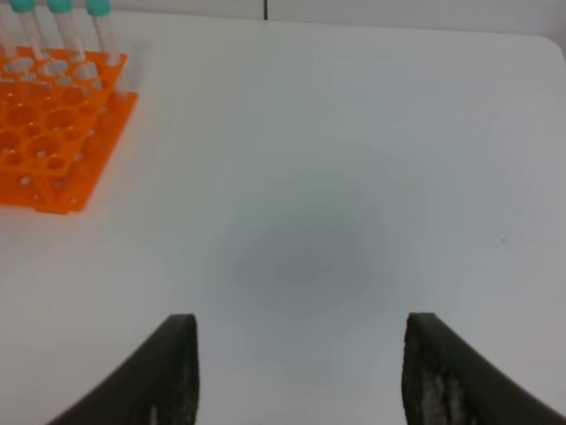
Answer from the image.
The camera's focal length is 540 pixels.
Prompt: For alignment with the test tube rack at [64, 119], is a left correction of the hand required?
Response: yes

Prompt: How far should the end effector advance along its axis to be level with the test tube rack, in mm?
Response: 363 mm

